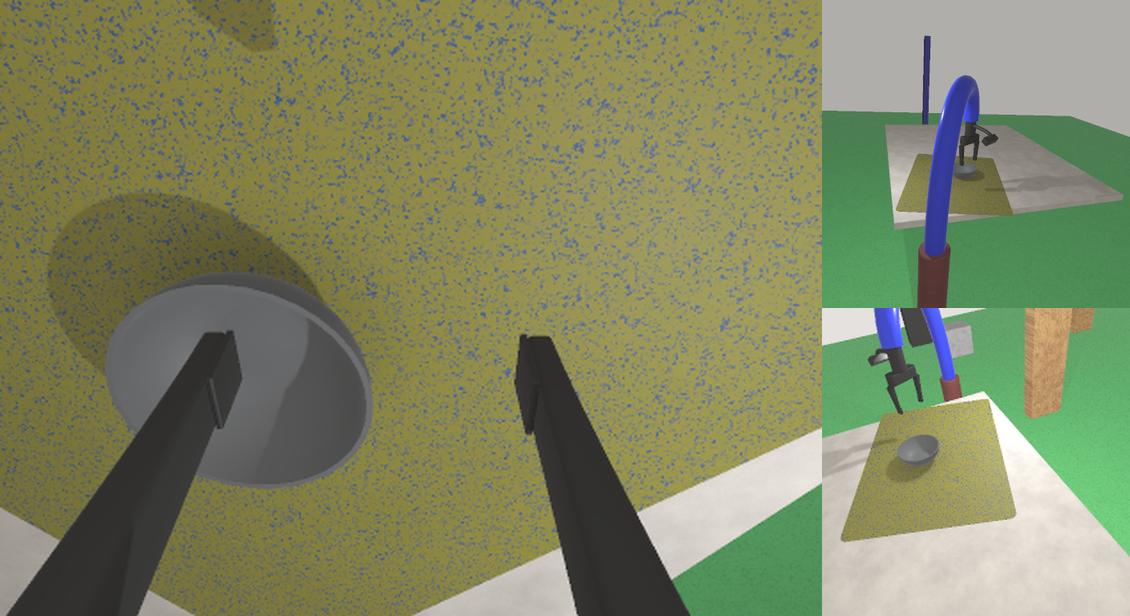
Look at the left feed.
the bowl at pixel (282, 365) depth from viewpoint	311 mm
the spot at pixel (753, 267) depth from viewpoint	270 mm
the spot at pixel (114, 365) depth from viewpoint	261 mm
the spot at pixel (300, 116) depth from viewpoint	236 mm
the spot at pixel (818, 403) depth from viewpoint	316 mm
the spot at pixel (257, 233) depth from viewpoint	270 mm
